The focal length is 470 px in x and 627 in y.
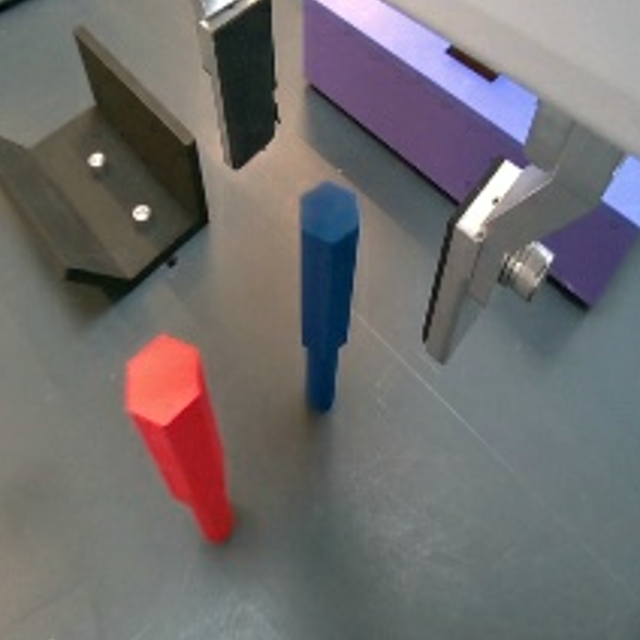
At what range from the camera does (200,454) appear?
0.490ft

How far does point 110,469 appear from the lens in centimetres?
22.2

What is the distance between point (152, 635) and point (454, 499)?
0.140 m

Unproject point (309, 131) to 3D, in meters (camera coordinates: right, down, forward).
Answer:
(-0.007, -0.100, 0.332)

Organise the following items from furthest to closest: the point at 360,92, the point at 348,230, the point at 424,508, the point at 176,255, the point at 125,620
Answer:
the point at 360,92, the point at 176,255, the point at 424,508, the point at 125,620, the point at 348,230

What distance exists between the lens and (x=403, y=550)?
0.210 m

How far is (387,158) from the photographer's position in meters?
0.322

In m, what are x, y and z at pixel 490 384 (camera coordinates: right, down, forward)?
(0.090, 0.026, 0.248)

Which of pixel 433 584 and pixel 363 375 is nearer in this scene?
pixel 433 584

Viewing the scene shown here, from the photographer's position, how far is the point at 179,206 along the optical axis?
0.289 m

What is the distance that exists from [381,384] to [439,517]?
2.24 inches

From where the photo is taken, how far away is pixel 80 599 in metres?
0.197

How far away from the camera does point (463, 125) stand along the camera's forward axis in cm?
27.1

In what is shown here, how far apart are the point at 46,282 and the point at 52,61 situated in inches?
6.69

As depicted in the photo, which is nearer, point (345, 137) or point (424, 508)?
point (424, 508)

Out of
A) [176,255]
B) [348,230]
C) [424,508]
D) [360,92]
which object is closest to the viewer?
[348,230]

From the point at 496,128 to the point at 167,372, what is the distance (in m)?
0.207

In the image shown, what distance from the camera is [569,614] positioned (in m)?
0.201

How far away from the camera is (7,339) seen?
0.251 meters

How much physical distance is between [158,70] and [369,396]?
25.6cm

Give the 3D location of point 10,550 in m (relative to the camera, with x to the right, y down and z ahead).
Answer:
(-0.138, 0.077, 0.204)

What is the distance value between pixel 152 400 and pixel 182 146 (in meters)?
0.153
